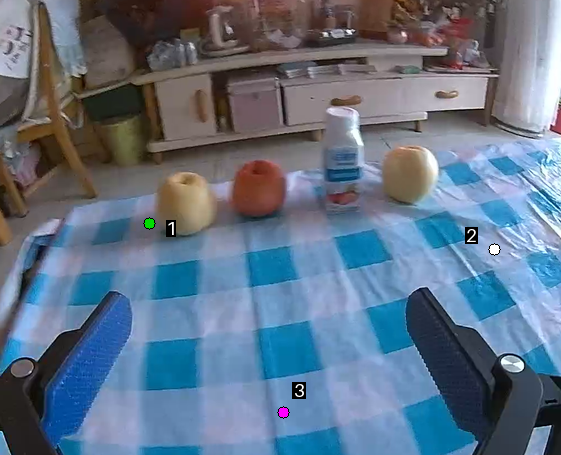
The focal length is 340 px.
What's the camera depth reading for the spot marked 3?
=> 25.3 centimetres
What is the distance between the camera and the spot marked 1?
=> 46.2 centimetres
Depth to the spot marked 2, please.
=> 36.1 centimetres
